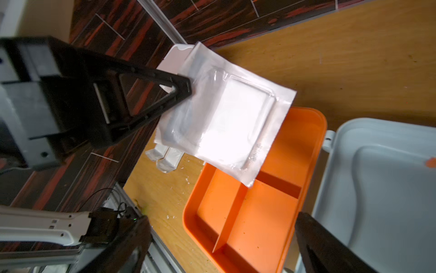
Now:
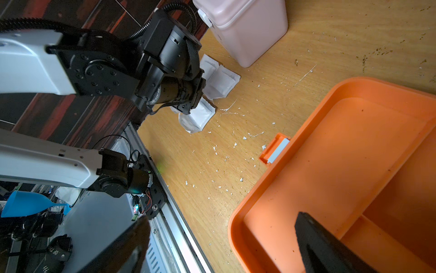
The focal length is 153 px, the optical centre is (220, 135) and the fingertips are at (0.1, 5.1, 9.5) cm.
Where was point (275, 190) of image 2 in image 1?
[213, 184]
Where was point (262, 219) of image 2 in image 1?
[207, 207]
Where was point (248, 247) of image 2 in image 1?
[200, 229]
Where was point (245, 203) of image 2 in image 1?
[192, 197]
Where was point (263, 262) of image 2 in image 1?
[210, 235]
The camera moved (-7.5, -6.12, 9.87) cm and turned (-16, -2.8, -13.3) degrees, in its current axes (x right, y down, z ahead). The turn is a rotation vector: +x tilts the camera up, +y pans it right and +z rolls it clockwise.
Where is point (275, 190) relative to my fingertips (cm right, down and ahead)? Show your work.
Match in image 1: (213, 184)
Lens distortion: small
Without the rotation = (213, 184) rotated by (16, 2.8, 13.3) degrees = (215, 138)
Parallax in x = 215 - 275 = -60 px
Pixels from centre = 215 - 220 = -5 px
Depth = (focal length * move right - pixels from centre * move ahead) / parallax = (153 * (-7.5) - (-5) * 9.87) / (-60) = (-1147.5 - (-49.35)) / (-60) = -1098.15 / (-60) = 18.3 cm
Right of the camera: about 6.6 cm
Down from the camera: about 6.1 cm
From the fingertips = (right, down, depth) - fingertips = (6.6, 6.1, 18.3) - (0.1, 5.1, 9.5) = (6.5, 1.0, 8.8) cm
Between the fingers? no
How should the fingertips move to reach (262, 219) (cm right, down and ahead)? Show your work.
Match in image 1: (207, 207)
Lens distortion: small
Without the rotation = (207, 207) rotated by (16, 2.8, 13.3) degrees = (205, 156)
Parallax in y = 156 - 219 = -63 px
Pixels from centre = 156 - 135 = 21 px
Depth = (focal length * move down - pixels from centre * move ahead) / parallax = (153 * (-6.12) - 21 * 9.87) / (-63) = (-936.36 - 207.27) / (-63) = -1143.63 / (-63) = 18.2 cm
Right of the camera: about 5.0 cm
Down from the camera: about 9.4 cm
From the fingertips = (right, down, depth) - fingertips = (5.0, 9.4, 18.2) - (0.1, 5.1, 9.5) = (4.9, 4.3, 8.7) cm
Between the fingers? no
